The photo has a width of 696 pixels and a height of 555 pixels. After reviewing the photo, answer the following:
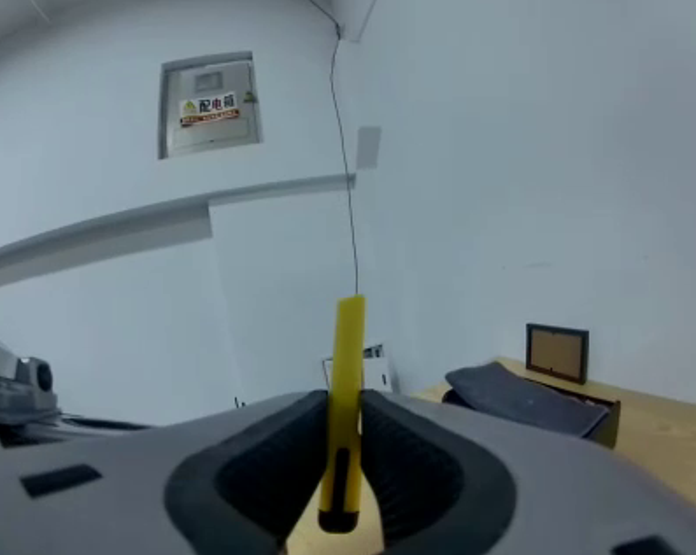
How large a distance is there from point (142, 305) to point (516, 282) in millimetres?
1410

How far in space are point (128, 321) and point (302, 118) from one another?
4.062 ft

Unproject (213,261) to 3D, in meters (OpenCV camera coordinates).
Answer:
(-0.605, -0.067, 1.100)

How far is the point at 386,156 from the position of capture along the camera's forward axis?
3.348ft

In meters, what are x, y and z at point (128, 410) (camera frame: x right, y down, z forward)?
(-1.048, 0.659, 0.977)

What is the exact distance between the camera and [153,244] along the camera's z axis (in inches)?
40.56

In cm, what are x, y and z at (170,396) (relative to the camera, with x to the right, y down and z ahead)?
(-81.7, 56.5, 103.5)

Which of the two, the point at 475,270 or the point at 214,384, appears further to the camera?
the point at 214,384

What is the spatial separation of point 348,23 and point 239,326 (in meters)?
1.548

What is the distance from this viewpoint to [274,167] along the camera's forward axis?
1.044 m

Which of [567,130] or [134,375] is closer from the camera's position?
[567,130]

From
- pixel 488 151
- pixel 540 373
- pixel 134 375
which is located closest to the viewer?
pixel 540 373

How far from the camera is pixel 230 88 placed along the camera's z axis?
3.377 ft

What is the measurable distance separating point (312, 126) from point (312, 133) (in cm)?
3.8

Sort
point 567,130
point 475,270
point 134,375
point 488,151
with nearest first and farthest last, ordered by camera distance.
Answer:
point 567,130 < point 488,151 < point 475,270 < point 134,375

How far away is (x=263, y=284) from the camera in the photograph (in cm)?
107.2

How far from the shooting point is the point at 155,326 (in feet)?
3.375

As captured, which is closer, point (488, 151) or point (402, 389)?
point (488, 151)

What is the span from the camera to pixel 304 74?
1.082 meters

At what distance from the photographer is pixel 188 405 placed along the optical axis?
1.053 m

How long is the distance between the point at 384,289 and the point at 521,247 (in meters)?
0.720

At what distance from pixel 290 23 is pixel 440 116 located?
45.24 inches

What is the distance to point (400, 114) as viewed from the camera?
85.6 centimetres
